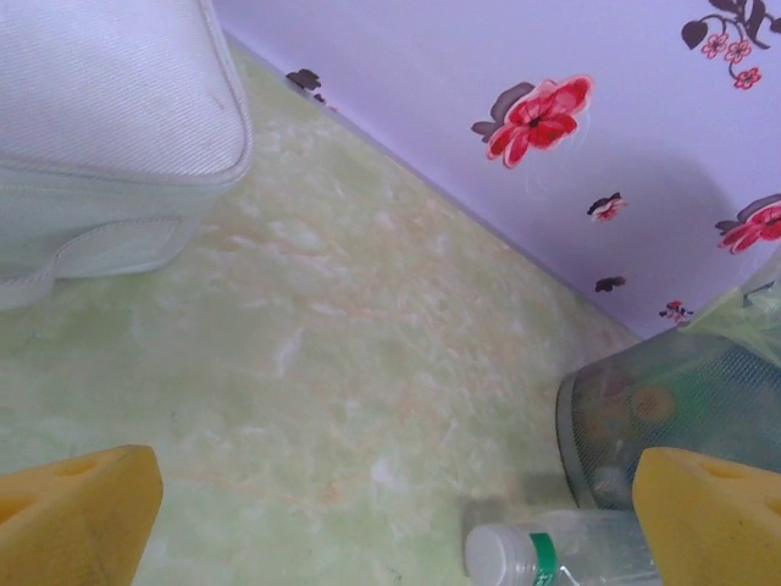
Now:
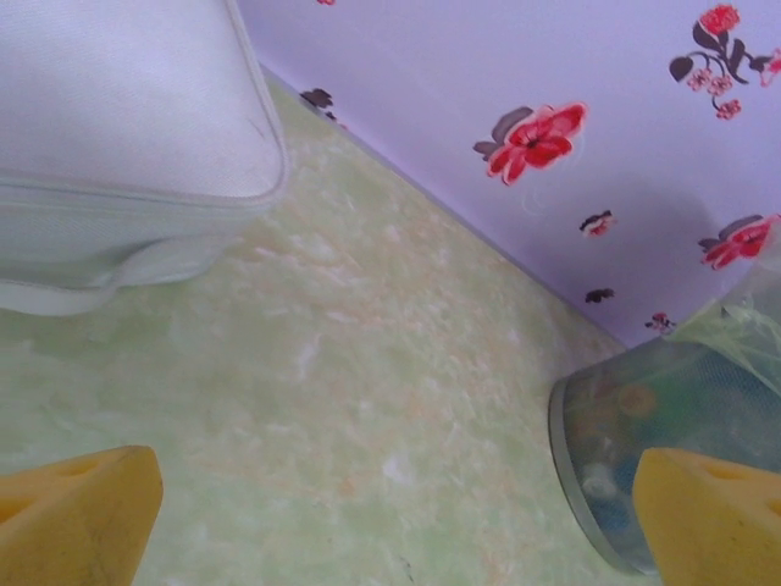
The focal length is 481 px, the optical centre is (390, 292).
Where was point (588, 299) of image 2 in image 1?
[598, 288]
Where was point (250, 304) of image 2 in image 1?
[224, 296]
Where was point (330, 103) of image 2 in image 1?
[318, 84]
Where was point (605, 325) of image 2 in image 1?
[617, 315]
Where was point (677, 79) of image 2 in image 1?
[691, 47]
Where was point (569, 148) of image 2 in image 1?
[574, 126]
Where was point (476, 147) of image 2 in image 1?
[474, 127]
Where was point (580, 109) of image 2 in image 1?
[584, 83]
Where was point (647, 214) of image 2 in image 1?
[659, 196]
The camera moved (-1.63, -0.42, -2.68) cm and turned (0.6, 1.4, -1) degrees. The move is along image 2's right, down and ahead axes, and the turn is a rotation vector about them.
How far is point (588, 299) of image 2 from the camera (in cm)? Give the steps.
In image 1: (598, 288)
Lens distortion: small
With the camera's turn undone = (598, 288) rotated by (-0.6, -1.4, 1) degrees = (584, 297)
Shift in x = 584 - 588 = -4 px, too small to triangulate
Estimated depth: about 71.6 cm
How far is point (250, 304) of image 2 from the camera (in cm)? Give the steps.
In image 1: (224, 296)
Lens distortion: small
With the camera's turn undone = (224, 296) rotated by (-0.6, -1.4, 1) degrees = (211, 298)
Shift in x = 211 - 250 = -39 px
Pixels from centre = 211 - 390 = -179 px
Depth = (focal length * move right - pixels from centre * move ahead) / shift = (481 * (-1.63) - (-179) * (-2.68)) / (-39) = (-784.03 - 479.72) / (-39) = -1263.75 / (-39) = 32.4 cm
